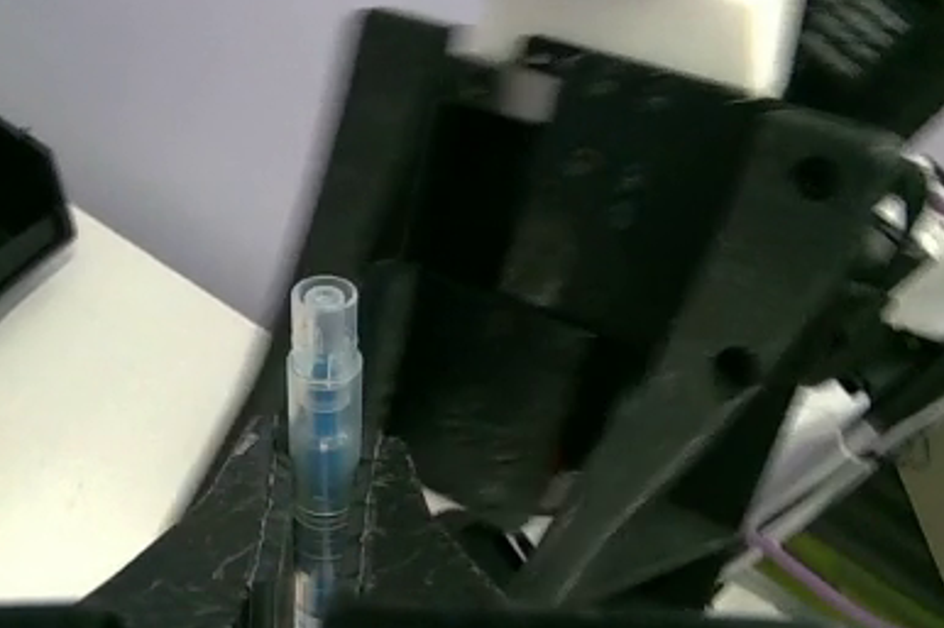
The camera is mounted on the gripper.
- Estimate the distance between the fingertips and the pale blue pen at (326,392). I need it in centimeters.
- Around 3.5 cm, I'd say.
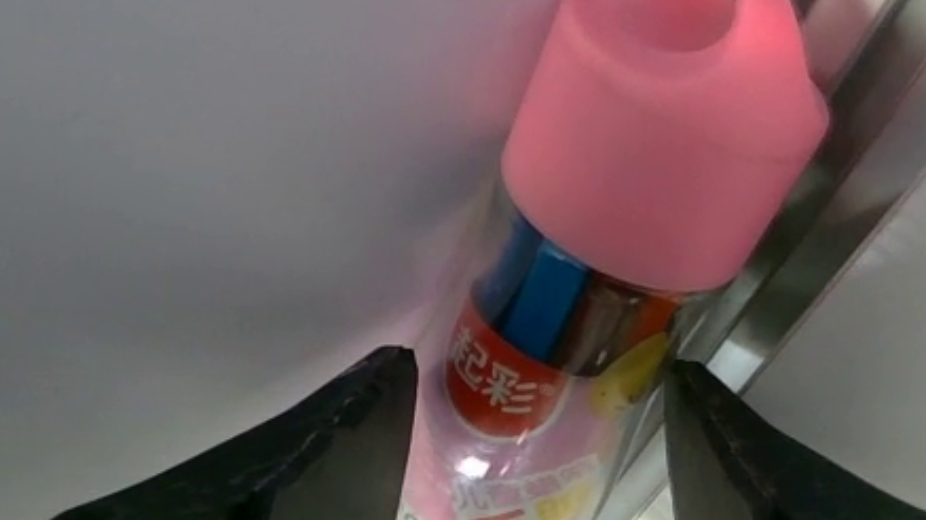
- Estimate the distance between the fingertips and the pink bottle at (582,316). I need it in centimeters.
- Around 2.7 cm, I'd say.
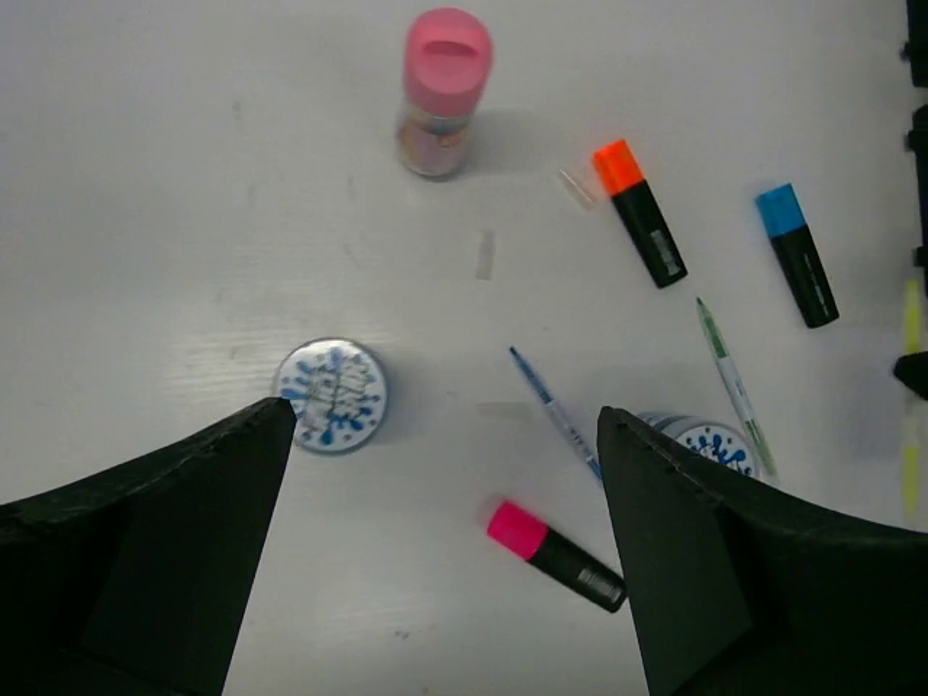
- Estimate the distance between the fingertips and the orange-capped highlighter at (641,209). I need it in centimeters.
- Around 29.3 cm, I'd say.
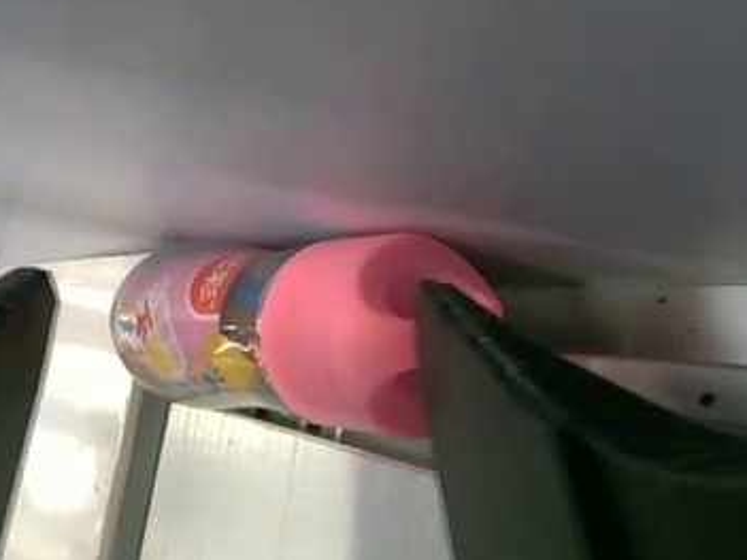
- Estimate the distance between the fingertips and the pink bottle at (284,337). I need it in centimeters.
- Around 3.1 cm, I'd say.
